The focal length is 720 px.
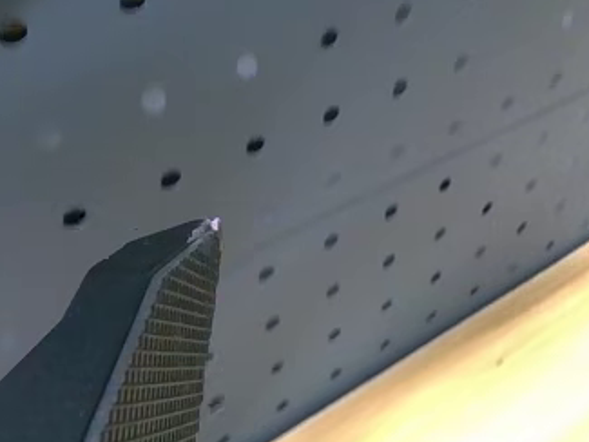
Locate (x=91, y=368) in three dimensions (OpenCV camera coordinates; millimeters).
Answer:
(-19, 14, 69)

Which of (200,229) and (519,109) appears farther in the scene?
(519,109)

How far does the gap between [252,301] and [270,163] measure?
52 mm

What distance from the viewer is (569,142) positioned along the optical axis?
0.270 metres

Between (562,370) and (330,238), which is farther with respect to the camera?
(562,370)

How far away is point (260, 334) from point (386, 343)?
7.1 cm

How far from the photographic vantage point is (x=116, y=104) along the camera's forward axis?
156 millimetres

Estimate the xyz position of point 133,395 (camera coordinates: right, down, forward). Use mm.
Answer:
(-15, 16, 70)

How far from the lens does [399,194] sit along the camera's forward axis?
23.0 cm

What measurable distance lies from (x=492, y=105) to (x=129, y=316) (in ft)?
0.590

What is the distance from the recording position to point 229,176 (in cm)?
18.5

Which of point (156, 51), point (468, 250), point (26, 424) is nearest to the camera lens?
point (26, 424)

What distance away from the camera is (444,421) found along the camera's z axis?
0.927 ft

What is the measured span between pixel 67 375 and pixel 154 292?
0.043 feet

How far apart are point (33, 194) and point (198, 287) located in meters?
0.078

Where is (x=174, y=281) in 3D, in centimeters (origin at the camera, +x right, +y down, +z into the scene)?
(-1.4, 0.7, 8.5)

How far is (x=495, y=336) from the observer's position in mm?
306

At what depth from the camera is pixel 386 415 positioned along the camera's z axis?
0.287m

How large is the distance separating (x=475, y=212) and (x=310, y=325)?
0.246 feet

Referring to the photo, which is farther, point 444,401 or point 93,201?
point 444,401

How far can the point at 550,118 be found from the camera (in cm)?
25.2

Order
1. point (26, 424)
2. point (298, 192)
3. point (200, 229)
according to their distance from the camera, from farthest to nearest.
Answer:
point (298, 192) → point (200, 229) → point (26, 424)

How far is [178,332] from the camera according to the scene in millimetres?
86
